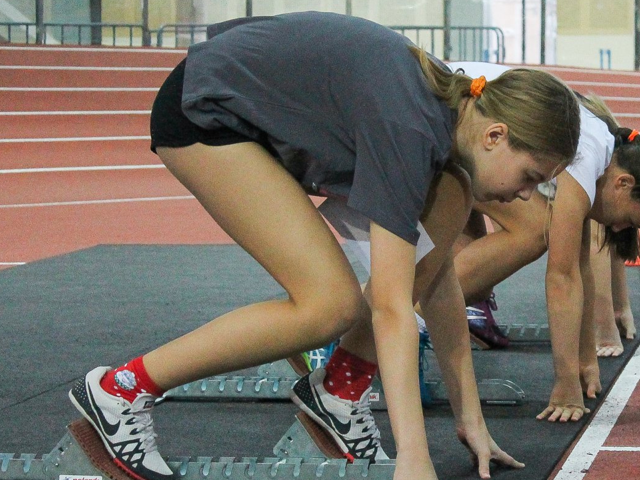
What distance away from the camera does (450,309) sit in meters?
2.62

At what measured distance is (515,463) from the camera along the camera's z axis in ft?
8.63

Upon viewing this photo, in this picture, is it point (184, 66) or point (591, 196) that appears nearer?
point (184, 66)

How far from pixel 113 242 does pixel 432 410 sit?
14.9 ft

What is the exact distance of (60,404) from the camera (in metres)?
3.31

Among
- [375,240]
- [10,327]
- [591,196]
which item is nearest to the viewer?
[375,240]

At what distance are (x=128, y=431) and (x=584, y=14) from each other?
1236 cm

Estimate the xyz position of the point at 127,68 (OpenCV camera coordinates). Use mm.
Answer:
(-2051, -1838, 13078)

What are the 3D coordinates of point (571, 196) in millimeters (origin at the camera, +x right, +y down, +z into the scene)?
(626, -108, 2999)

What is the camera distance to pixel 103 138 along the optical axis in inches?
451

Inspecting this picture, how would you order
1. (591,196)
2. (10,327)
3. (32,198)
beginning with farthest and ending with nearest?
(32,198) > (10,327) > (591,196)

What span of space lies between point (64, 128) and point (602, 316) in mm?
8370

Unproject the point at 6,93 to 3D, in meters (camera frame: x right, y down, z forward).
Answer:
(-3.01, -1.41, 11.84)

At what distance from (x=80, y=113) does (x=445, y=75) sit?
989 cm

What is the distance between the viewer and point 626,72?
50.5ft

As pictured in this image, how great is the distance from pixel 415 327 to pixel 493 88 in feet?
1.60

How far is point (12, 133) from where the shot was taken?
36.7 feet

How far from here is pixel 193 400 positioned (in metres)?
3.40

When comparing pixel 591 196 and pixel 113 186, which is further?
pixel 113 186

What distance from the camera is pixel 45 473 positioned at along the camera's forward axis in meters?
2.54

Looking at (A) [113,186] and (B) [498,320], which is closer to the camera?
(B) [498,320]

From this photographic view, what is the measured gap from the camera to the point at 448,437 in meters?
2.95

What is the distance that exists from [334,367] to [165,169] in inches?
351
